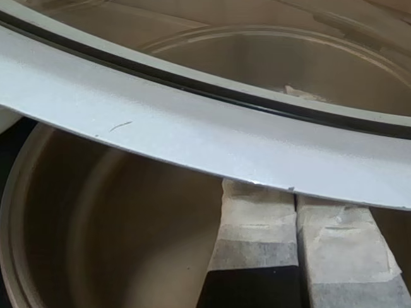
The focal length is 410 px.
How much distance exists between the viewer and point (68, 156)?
1.152ft

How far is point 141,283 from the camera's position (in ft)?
1.114

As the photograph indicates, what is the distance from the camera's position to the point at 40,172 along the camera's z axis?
12.61 inches

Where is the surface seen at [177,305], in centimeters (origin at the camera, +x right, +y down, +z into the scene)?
(-2.0, 11.7, 32.6)

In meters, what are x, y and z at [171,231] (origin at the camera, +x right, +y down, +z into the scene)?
(-0.028, 0.067, 0.366)

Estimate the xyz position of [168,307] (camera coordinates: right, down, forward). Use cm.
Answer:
(-2.8, 11.8, 32.6)

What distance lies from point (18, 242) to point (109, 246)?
0.091 meters

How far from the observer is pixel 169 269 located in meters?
0.346

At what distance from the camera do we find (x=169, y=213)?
14.80 inches

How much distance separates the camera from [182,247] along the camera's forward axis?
356 mm

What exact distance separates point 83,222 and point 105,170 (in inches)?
2.07

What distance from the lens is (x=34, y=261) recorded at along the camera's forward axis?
28.0 centimetres

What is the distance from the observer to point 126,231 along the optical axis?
367 mm

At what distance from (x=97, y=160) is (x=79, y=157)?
0.067 feet

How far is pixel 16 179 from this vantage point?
1.002ft
